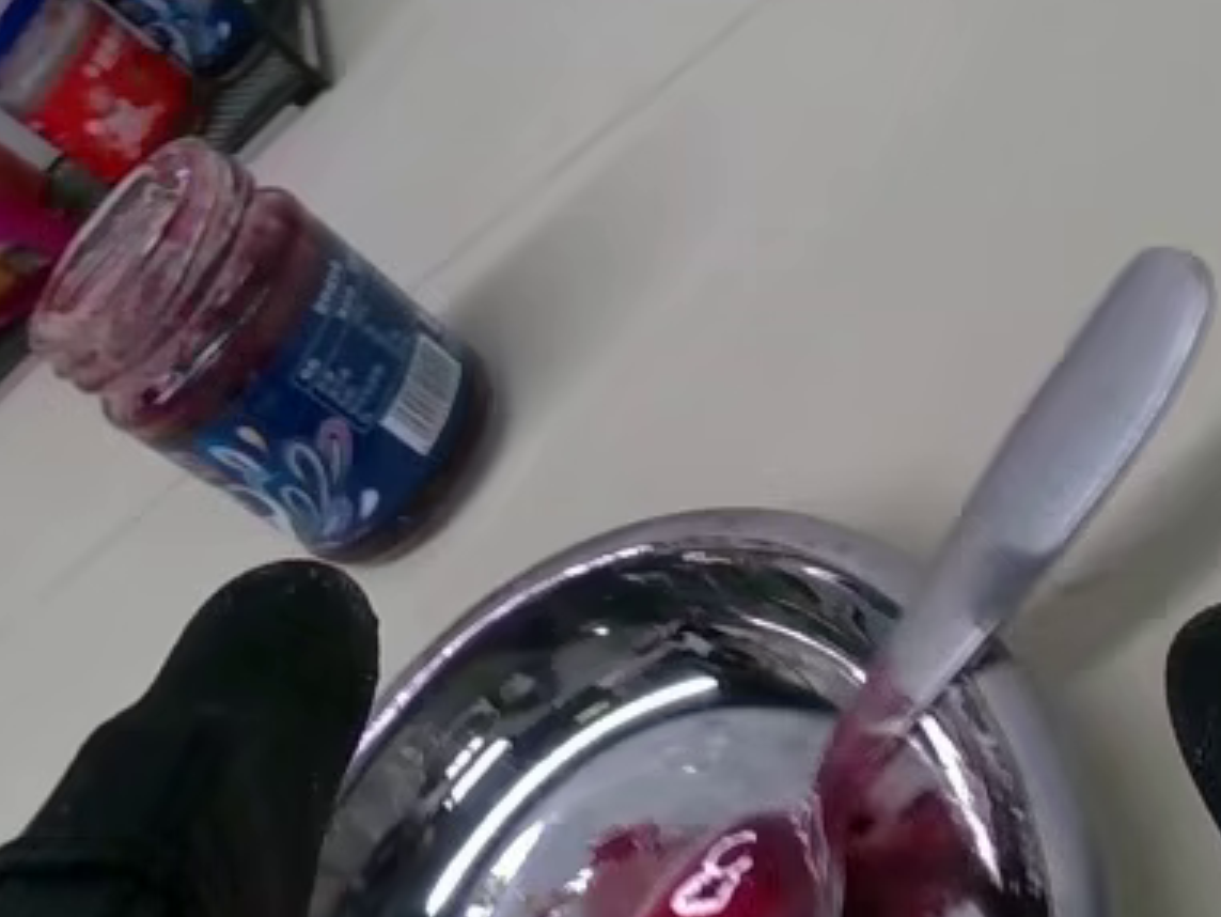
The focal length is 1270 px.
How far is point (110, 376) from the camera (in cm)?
24.2
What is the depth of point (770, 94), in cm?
29.2
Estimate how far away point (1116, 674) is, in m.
0.166
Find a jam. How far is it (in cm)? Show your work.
Pixel: (222, 325)
Endpoints: (84, 231), (457, 480)
Span in pixels = √((457 - 84)² + (480 - 231)²) = 448 px
Physical span ≈ 9.1 cm
Depth = focal length · physical span / span in pixels = 1270 · 9.1 / 448 = 25.8 cm
